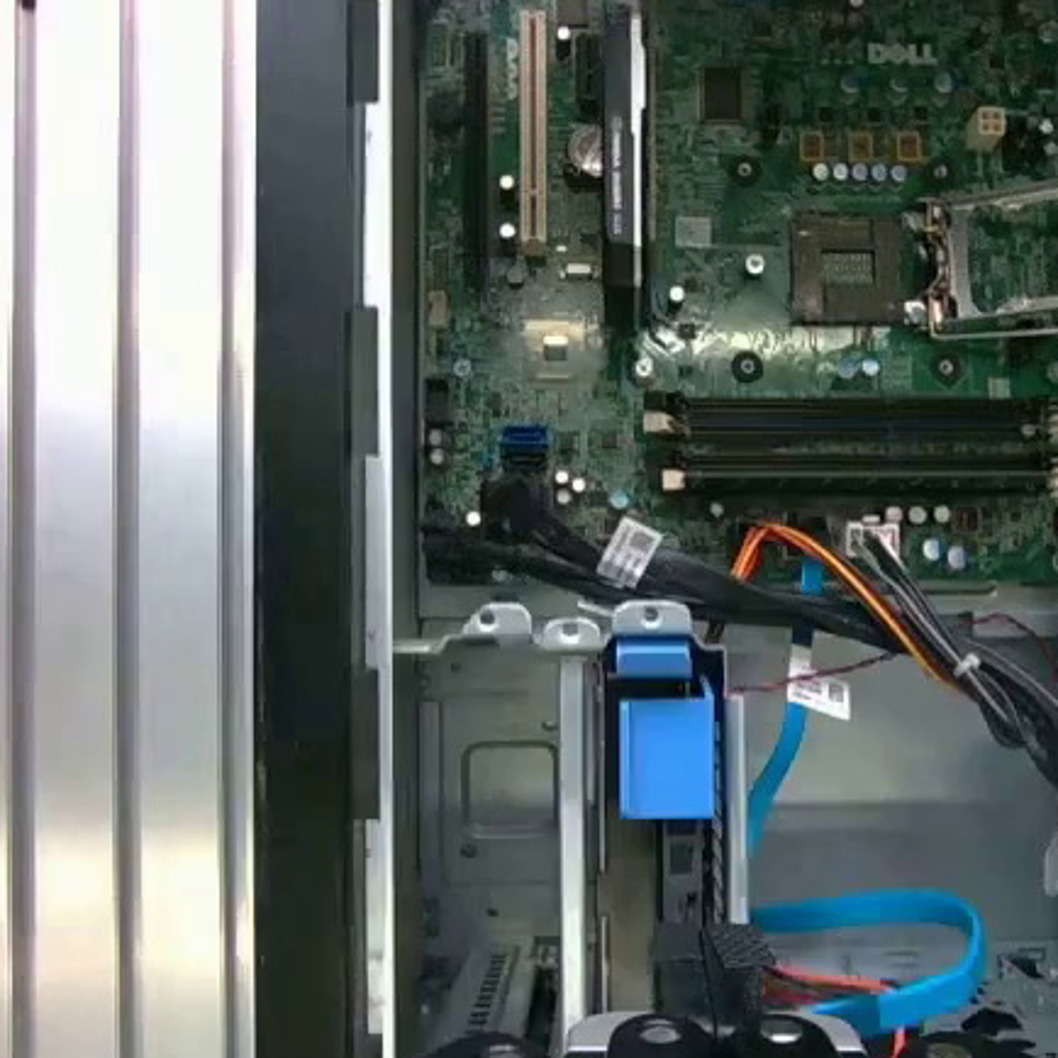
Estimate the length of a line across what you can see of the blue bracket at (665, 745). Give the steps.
Physical span: about 3.9 cm
Opposite edges: (665, 639), (665, 817)
Apparent span = 817 - 639 = 178 px
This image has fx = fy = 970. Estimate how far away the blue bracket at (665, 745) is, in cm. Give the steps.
Depth = focal length * physical span / apparent span = 970 * 3.9 / 178 = 21.3 cm
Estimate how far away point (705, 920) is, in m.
0.22
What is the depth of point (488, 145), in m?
0.35
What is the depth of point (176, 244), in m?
0.37
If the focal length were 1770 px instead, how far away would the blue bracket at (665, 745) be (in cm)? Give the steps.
Depth = focal length * physical span / apparent span = 1770 * 3.9 / 178 = 38.8 cm
